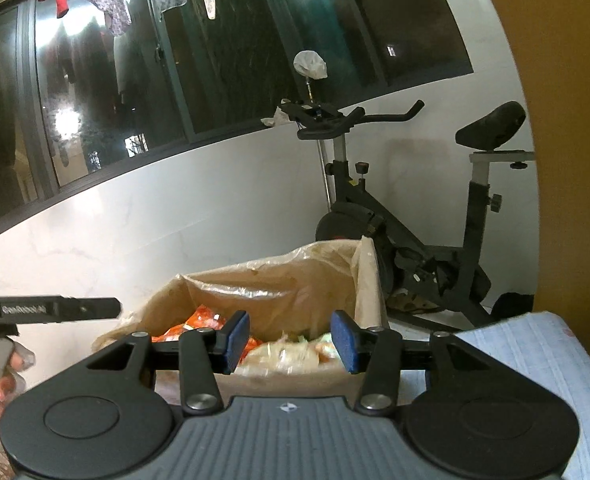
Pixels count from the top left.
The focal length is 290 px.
The distance of the box @ x=291, y=383 from point x=222, y=201 is about 1.188 meters.
In this image, the depth of the box @ x=291, y=383 is roughly 0.165 meters.
Seen from the camera, point x=128, y=175 lies at a depth of 1.039 meters.
The distance from the camera to the pale blue cloth @ x=529, y=362 is 0.297 meters.
Of point x=242, y=382 and point x=265, y=234, the camera is farther from point x=265, y=234.
Point x=222, y=201 has a depth from the camera of 1.280 meters.
